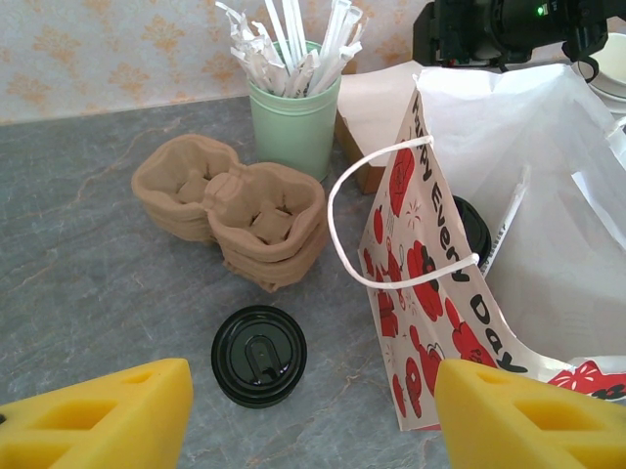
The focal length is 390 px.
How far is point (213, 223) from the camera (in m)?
0.375
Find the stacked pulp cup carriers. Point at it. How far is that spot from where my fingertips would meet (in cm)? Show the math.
Where the fingertips would meet: at (313, 377), depth: about 9.4 cm
Stacked pulp cup carriers: at (236, 209), depth: about 40.3 cm
Ahead = object depth - fingertip depth = 40.3 - 9.4 = 30.9 cm
Right of the fingertips: about -7.7 cm
Down from the fingertips: about -6.2 cm
Straight-line distance = sqrt(ahead^2 + right^2 + down^2) = sqrt(30.9^2 + (-7.7)^2 + (-6.2)^2) = 32.4 cm
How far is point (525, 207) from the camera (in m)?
0.337
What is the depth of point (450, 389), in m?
0.085
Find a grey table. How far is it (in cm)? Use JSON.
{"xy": [79, 275], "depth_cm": 45.9}
